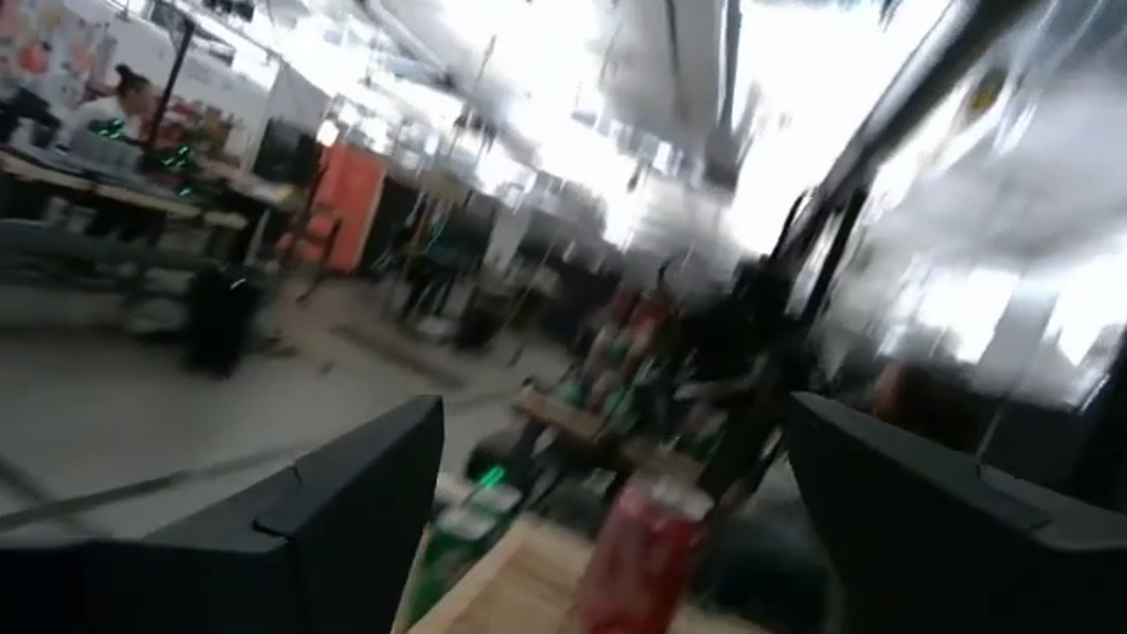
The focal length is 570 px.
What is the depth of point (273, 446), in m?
2.699
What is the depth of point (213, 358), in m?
3.239
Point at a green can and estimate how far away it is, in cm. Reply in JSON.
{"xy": [464, 529], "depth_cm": 58.8}
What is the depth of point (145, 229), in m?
3.232
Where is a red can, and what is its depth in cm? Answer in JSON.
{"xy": [631, 587], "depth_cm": 37.4}
